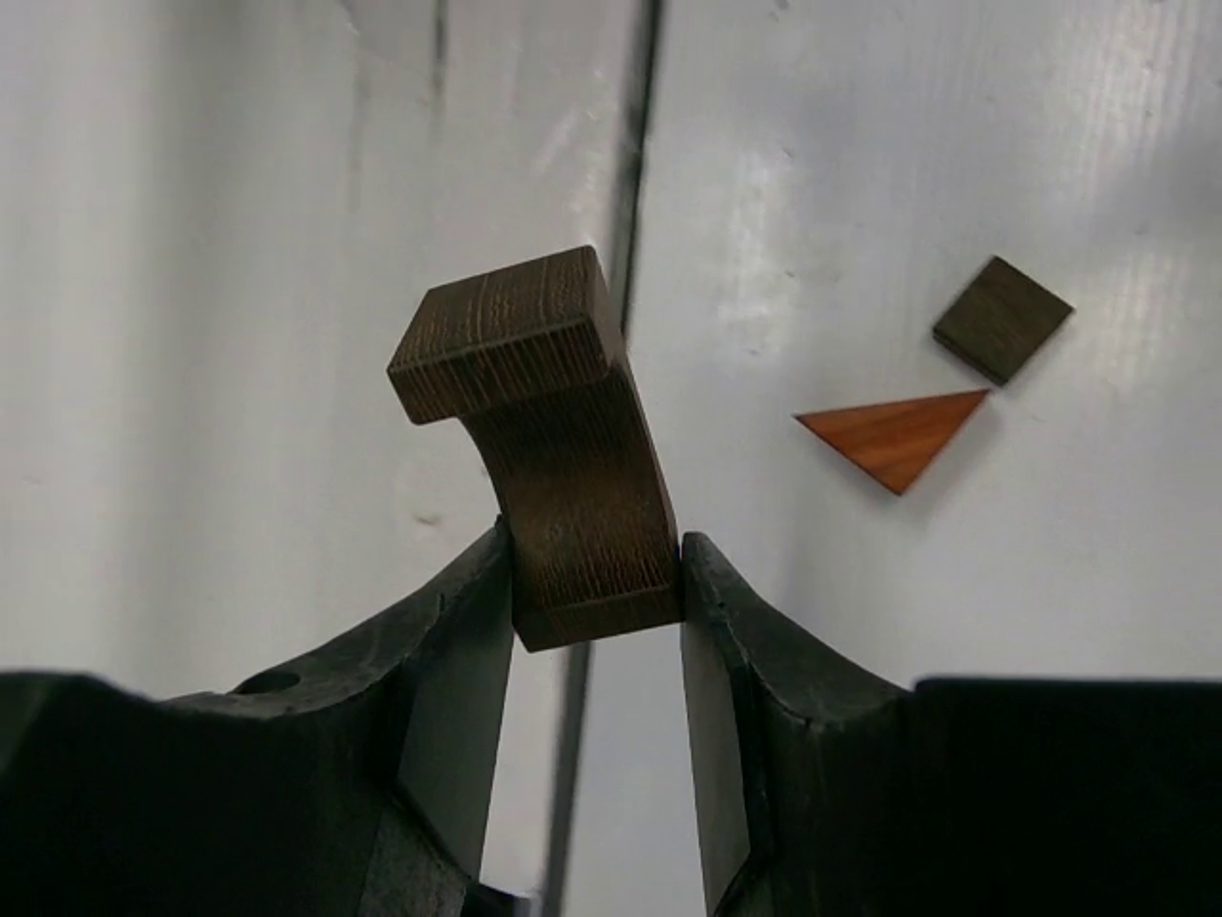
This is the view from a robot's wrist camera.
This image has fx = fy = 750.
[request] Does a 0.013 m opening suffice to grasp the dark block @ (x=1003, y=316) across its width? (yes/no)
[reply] no
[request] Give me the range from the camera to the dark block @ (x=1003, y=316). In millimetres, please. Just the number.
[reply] 234
